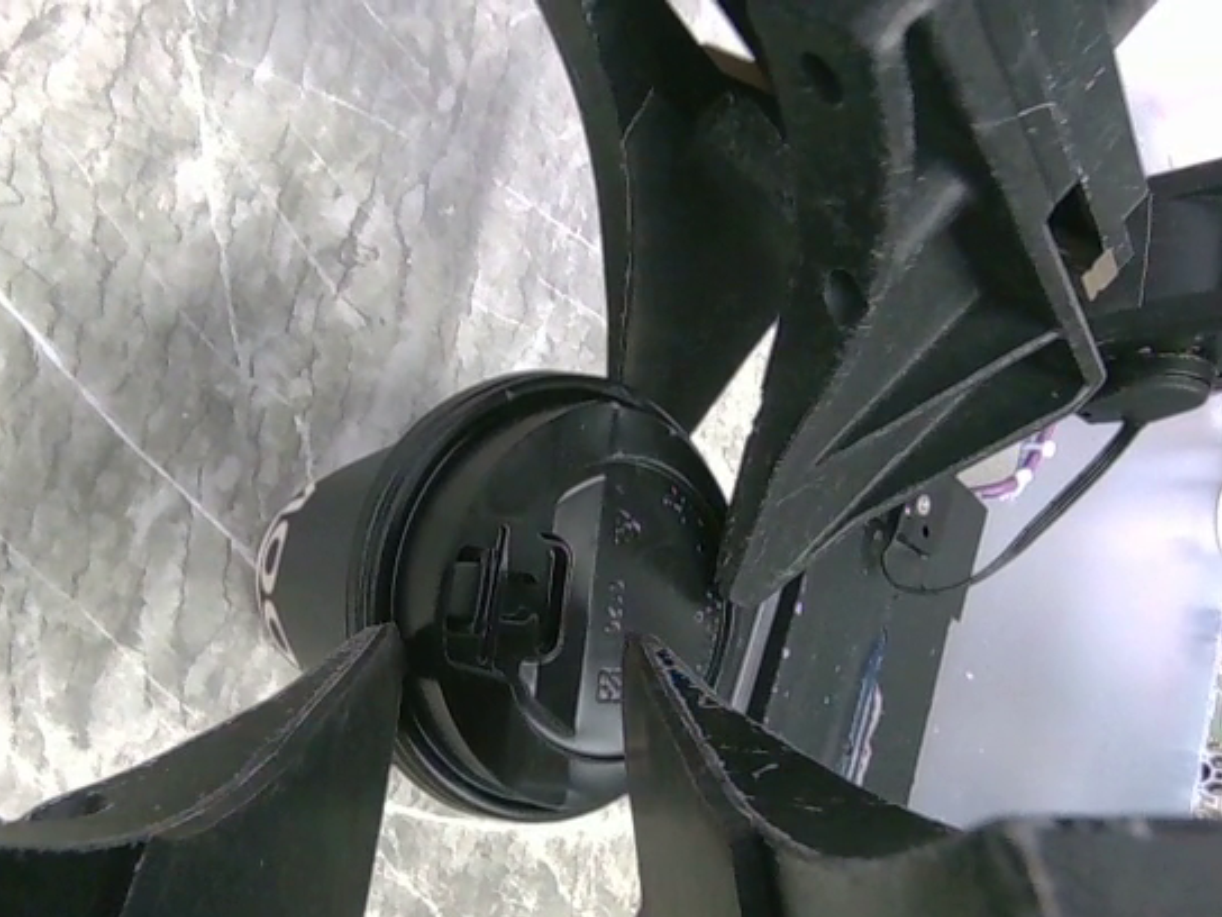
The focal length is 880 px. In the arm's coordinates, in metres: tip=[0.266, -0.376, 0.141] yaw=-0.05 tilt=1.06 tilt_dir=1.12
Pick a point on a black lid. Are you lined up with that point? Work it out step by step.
Black lid: at (562, 529)
Spot straight below the gripper: (482, 646)
Error right in the image ≈ 0.016 m
Error up in the image ≈ 0.021 m
Image right, in the arm's axes = (cos(yaw), sin(yaw)) = (cos(-0.05), sin(-0.05)) = (0.999, -0.050)
Image up, in the arm's axes = (-sin(yaw), cos(yaw)) = (0.050, 0.999)
Move = error right × image right + error up × image up = 0.016 × (0.999, -0.050) + 0.021 × (0.050, 0.999) = (0.017, 0.020) m
Goal = tip + move = (0.266, -0.376) + (0.017, 0.020) = (0.283, -0.356) m
Distance to move = √(0.017² + 0.020²) = 0.026 m
Lined up (within 0.02 m)? 0.026 ≥ 0.02, so no
